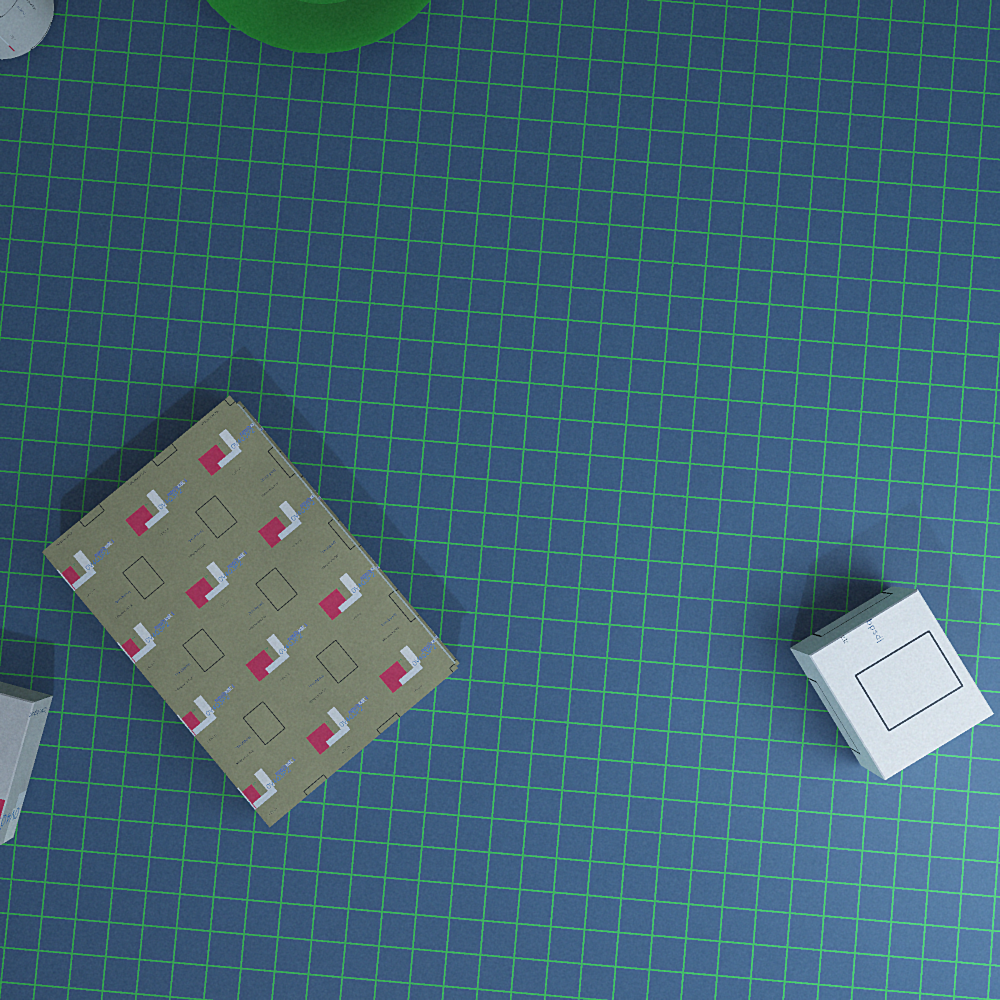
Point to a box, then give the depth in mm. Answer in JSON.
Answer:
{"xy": [891, 681], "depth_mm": 612}

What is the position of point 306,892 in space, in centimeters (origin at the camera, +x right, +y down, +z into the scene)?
(-11.4, 23.1, 64.9)

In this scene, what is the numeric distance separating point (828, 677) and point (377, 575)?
0.259m

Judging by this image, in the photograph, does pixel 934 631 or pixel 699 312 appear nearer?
pixel 934 631

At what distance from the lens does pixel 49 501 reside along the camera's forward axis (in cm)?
65.8

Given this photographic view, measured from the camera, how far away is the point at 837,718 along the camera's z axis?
25.13 inches

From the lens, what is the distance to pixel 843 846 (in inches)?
25.60

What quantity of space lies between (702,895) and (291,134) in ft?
1.694

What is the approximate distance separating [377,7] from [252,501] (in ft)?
0.996

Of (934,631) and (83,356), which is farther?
(83,356)

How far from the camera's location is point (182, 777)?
2.139 ft

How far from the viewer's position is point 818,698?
2.144 feet

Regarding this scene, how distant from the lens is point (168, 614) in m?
0.630

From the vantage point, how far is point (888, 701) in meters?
0.612

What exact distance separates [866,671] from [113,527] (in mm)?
433

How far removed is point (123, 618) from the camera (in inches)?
24.79

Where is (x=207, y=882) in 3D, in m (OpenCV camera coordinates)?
(-0.172, 0.225, 0.650)
